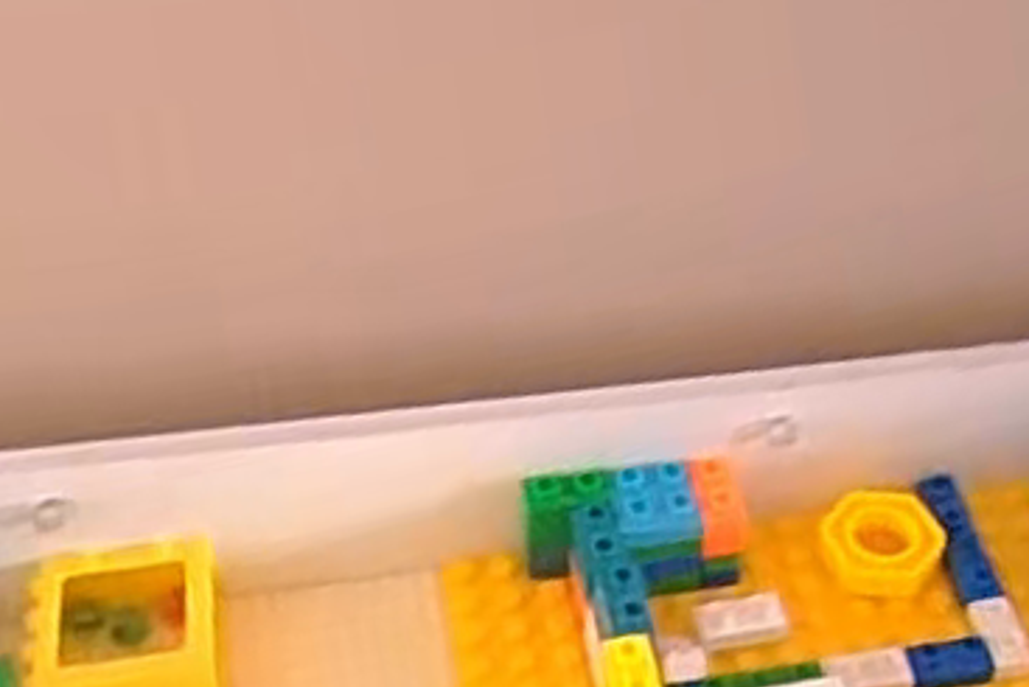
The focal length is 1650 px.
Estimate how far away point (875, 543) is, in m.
0.639
